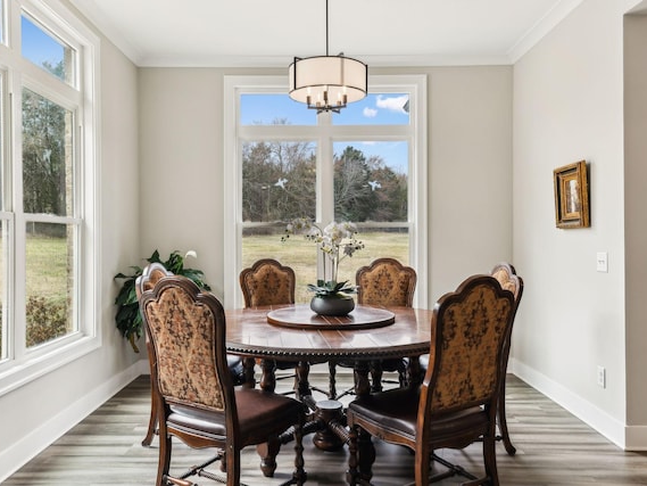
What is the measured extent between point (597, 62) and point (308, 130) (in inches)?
93.1

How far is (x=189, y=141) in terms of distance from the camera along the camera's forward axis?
15.1 ft

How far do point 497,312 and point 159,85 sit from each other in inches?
146

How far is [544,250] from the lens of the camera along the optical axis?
4030mm

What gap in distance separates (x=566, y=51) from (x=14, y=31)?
11.6ft

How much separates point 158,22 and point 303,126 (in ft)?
4.90

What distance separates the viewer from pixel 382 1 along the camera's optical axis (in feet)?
11.5

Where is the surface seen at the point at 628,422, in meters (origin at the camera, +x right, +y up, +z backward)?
(1.75, -1.03, -2.96)

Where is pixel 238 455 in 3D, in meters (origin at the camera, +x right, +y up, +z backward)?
(-0.34, -0.85, -2.03)

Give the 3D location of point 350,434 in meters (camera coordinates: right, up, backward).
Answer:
(0.13, -0.90, -2.41)

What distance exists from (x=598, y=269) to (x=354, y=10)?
2.39m

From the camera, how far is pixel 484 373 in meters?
2.17

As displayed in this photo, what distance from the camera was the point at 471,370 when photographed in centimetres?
211

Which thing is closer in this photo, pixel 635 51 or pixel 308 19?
pixel 635 51

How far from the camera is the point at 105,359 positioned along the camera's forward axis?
385cm

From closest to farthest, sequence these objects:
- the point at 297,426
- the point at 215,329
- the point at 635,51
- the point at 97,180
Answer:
the point at 215,329 < the point at 297,426 < the point at 635,51 < the point at 97,180

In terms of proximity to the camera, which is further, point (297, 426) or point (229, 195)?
point (229, 195)

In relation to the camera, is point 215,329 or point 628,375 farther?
point 628,375

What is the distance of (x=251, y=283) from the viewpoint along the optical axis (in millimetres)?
3794

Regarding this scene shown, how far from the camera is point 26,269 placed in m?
2.95

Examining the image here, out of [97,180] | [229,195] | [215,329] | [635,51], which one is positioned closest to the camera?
[215,329]

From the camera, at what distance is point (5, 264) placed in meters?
2.70

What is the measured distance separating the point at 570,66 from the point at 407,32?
1.23 metres
